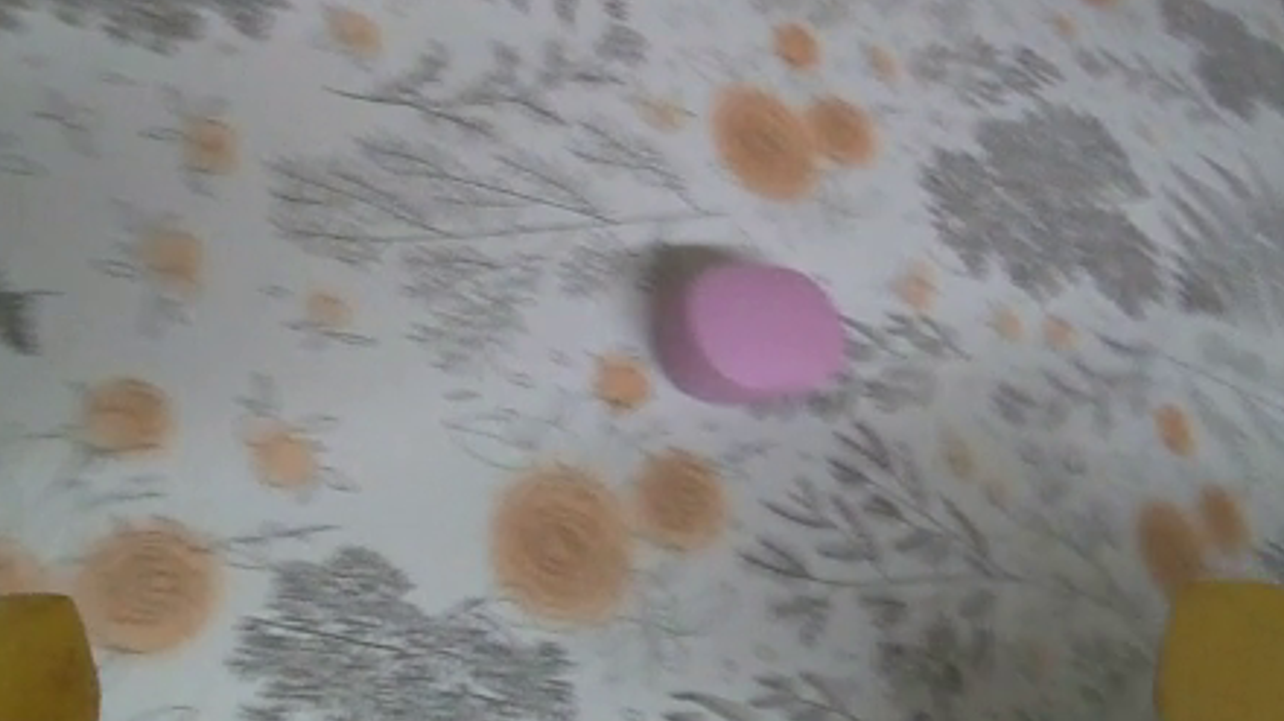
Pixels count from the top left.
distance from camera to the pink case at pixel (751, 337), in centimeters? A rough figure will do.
34 cm
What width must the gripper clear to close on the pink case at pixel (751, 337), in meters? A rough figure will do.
0.06 m
